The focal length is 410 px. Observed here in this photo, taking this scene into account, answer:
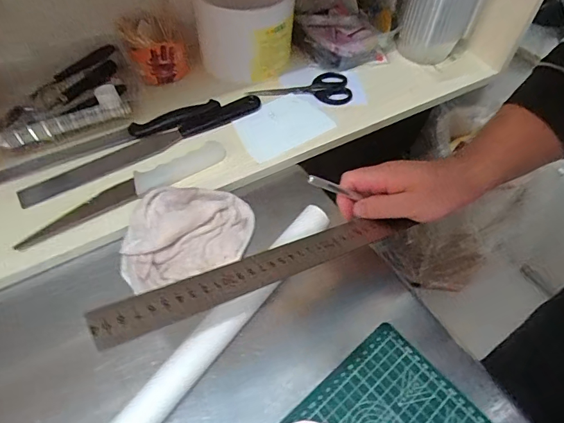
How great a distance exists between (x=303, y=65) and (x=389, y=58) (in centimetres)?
14.2

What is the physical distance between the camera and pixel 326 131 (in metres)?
0.56

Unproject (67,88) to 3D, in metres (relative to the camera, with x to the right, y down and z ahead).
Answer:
(-0.291, -0.167, 0.552)

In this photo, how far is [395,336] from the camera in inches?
16.15

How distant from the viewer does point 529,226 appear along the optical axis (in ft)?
3.34

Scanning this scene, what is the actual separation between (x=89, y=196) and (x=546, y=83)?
504 mm

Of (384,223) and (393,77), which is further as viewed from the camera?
(393,77)

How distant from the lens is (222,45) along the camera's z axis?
1.869 ft

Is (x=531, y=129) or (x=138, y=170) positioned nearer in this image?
(x=531, y=129)

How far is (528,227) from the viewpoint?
1019 mm

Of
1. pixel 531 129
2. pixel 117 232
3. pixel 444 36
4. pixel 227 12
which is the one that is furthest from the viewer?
pixel 444 36

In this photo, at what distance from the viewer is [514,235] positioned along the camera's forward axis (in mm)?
1029

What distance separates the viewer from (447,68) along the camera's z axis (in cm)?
66.6

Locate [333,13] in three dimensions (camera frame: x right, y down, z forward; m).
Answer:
(0.087, -0.332, 0.681)

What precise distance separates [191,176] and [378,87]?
0.32 m

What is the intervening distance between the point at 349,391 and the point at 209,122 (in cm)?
37.1

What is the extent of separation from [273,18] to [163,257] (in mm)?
353

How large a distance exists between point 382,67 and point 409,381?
1.553 ft

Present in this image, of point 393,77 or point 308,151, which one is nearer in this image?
point 308,151

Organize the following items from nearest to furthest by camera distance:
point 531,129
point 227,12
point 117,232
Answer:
point 531,129, point 117,232, point 227,12

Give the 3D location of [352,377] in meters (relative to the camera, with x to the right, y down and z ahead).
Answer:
(0.065, 0.153, 0.390)

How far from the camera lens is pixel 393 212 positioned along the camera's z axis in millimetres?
401

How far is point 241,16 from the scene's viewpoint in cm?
52.9
